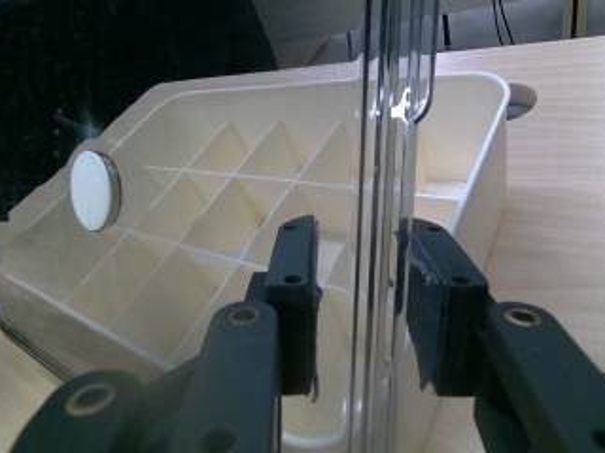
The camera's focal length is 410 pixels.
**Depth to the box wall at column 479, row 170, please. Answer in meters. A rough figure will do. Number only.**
0.18

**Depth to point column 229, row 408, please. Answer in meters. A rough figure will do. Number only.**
0.05

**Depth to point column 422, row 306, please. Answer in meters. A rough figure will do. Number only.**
0.08

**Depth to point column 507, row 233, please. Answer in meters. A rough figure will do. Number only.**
0.23

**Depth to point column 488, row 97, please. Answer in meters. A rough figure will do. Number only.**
0.22

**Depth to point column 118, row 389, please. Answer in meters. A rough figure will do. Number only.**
0.06

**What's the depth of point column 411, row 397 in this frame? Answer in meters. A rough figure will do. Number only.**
0.14

